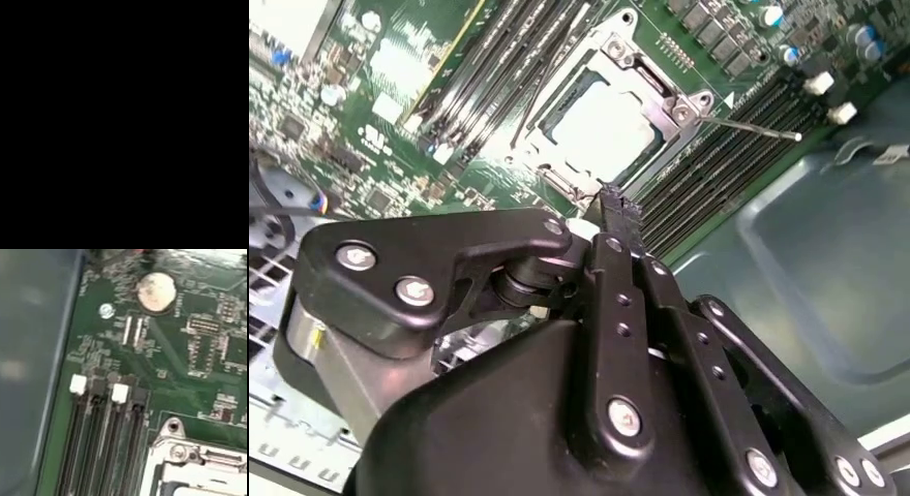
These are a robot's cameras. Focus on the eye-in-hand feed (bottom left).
Estimate depth: the surface at (65, 359).
0.246 metres.
How far into the scene is the surface at (152, 352), counting from the camera?
0.242 metres.
Could you estimate how far the surface at (237, 333) is from the camera?
0.237 metres.
I'd like to know the distance between the surface at (152, 352) and the surface at (153, 478).
0.065 metres.
If I'm looking through this camera, how far away is the surface at (175, 362)?
0.240 metres.
The surface at (185, 255) — depth?
0.241 metres.
Is the gap between the camera and the surface at (153, 478) smaller than 0.4 metres? Write 1 for yes and 0 for no.
1
Is the surface at (135, 487) nearer than 0.15 metres to the camera or not? Write 1 for yes and 0 for no.
0
